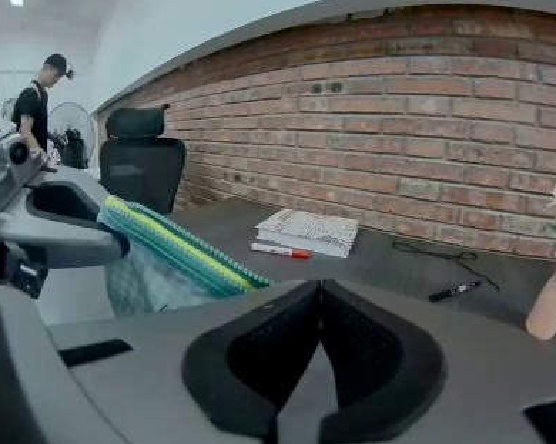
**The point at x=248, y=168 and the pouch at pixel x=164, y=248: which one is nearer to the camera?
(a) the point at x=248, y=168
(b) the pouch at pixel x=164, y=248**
b

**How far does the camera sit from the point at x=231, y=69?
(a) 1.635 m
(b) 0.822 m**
b

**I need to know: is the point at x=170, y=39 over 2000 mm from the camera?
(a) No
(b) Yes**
a

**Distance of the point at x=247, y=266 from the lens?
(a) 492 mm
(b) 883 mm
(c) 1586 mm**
a

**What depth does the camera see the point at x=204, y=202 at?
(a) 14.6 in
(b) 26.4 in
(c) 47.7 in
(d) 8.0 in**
c

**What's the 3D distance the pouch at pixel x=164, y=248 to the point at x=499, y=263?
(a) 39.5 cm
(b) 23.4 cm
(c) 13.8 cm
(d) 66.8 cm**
d

